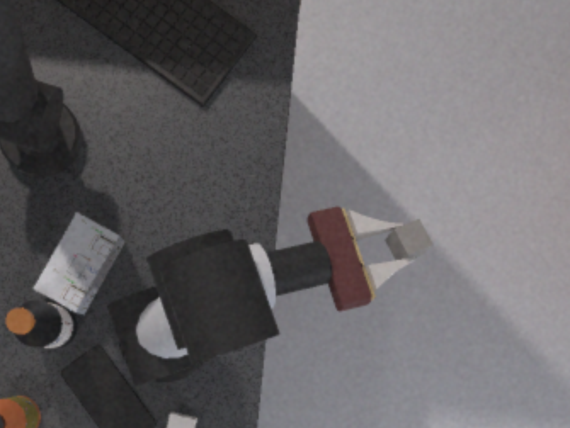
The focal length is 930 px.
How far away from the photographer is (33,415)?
1234mm

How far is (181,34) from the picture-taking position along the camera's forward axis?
4.447 ft

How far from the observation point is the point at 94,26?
4.451 ft

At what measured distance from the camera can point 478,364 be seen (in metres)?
2.15

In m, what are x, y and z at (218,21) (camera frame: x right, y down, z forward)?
(-0.096, -0.276, 1.361)

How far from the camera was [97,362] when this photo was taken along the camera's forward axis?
50.66 inches

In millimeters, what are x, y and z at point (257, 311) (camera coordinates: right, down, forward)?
(-28, 99, 944)

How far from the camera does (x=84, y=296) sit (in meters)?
1.24

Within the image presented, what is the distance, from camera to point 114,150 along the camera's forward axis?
1342mm

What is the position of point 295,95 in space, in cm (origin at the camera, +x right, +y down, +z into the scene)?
(2.3, -27.6, 222.3)

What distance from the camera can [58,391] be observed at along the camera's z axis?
4.218ft

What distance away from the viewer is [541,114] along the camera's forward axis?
2.25 m
